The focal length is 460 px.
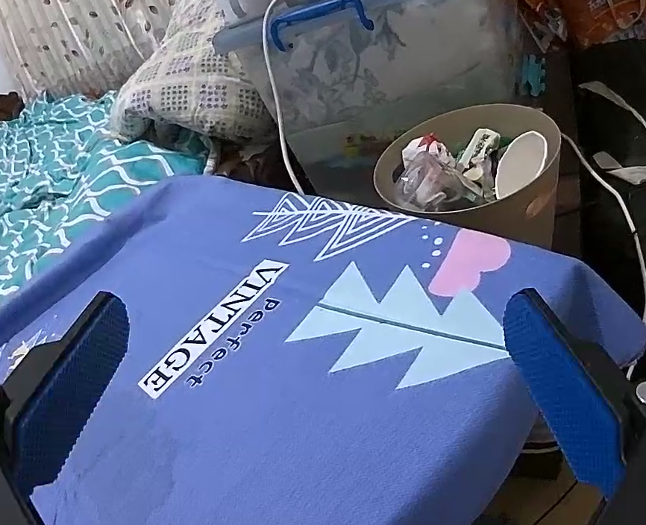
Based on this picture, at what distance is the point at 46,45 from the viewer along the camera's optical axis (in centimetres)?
179.1

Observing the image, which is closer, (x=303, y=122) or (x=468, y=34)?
(x=468, y=34)

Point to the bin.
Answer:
(468,171)

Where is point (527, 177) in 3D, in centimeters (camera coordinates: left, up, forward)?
(-19.9, 7.6, 41.2)

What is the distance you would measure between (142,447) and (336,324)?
175 millimetres

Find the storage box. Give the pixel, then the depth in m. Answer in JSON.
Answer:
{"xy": [375, 51], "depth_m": 0.584}

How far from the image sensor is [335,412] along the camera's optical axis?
28.0 cm

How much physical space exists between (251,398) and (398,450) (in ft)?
0.380

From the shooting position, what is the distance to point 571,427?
0.272 ft

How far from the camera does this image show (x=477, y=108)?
53.8cm

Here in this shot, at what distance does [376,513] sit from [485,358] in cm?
11.2

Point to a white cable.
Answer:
[630,223]

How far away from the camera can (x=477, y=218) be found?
1.345ft

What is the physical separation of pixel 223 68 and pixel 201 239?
0.390 m

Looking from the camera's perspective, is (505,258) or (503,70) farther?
(503,70)

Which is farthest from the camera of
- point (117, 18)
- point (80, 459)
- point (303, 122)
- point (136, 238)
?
point (117, 18)

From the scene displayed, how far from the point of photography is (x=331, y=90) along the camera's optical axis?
66.3 cm

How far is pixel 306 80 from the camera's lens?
665 millimetres

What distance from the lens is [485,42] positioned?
0.538 meters

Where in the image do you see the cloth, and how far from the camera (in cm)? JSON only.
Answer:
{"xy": [278, 402], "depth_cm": 30.4}

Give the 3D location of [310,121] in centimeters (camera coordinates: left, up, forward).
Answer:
(2.0, 22.9, 72.8)
